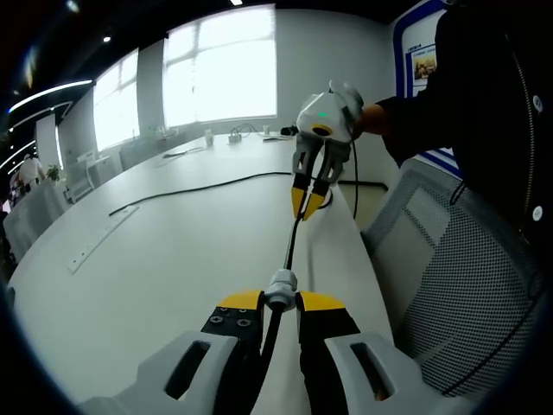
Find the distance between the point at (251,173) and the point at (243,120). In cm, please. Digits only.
195.1
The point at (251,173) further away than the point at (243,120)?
no
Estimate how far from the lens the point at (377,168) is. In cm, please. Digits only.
226.2
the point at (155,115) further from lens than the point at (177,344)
yes
